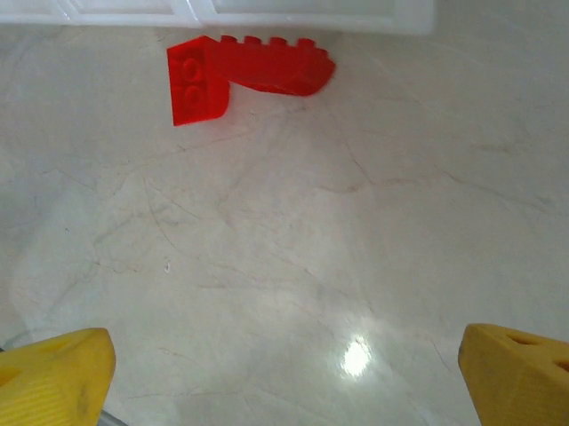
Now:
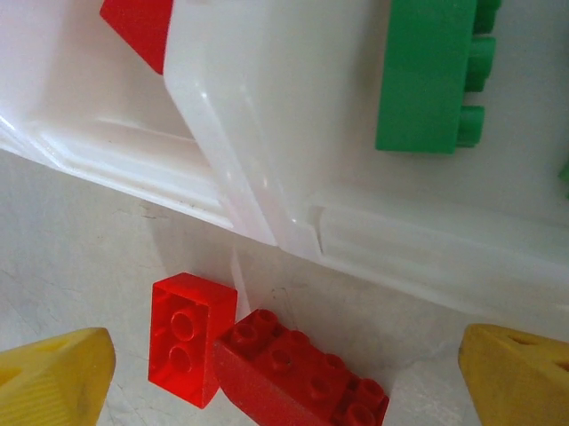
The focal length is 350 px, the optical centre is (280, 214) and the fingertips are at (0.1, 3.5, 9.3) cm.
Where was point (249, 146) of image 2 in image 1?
out of view
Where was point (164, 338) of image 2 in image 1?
[180, 89]
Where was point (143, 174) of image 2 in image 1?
out of view
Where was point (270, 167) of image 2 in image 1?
out of view
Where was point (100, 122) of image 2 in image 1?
out of view
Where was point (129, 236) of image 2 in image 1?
[149, 62]
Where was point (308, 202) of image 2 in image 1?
out of view
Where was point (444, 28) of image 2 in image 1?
out of view
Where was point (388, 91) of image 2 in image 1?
out of view
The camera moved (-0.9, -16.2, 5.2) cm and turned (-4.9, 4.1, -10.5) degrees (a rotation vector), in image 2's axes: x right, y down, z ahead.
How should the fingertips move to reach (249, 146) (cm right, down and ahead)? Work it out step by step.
Match in image 1: out of view, so can't triangulate
Depth by eye ≈ 7.3 cm
Right of the camera = (x − centre x) × depth / focal length = (249 − 280) × 7.3 / 350 = -0.6 cm
Down from the camera = (y − centre y) × depth / focal length = (146 − 214) × 7.3 / 350 = -1.4 cm
From the fingertips = (right, down, depth) − fingertips = (-0.6, -1.4, 7.3) − (0.1, 3.5, 9.3) = (-0.7, -4.9, -2.0) cm
Between the fingers? no
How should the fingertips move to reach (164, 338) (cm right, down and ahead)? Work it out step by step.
Match in image 1: (180, 89)
Lens distortion: small
With the camera's turn undone = (180, 89) rotated by (4.9, -4.1, 10.5) degrees = (177, 31)
Disparity in y = 31 − 338 = -307 px
Pixels from centre = 31 − 214 = -183 px
Depth = (focal length × move down − pixels from centre × move ahead) / disparity = (350 × (-16.2) − (-183) × 5.2) / (-307) = (-5670 − (-951.6)) / (-307) = -4718.4 / (-307) = 15.4 cm
Right of the camera = (x − centre x) × depth / focal length = (164 − 280) × 15.4 / 350 = -5.1 cm
Down from the camera = (y − centre y) × depth / focal length = (338 − 214) × 15.4 / 350 = 5.5 cm
From the fingertips = (right, down, depth) − fingertips = (-5.1, 5.5, 15.4) − (0.1, 3.5, 9.3) = (-5.2, 2.0, 6.1) cm
Between the fingers? no
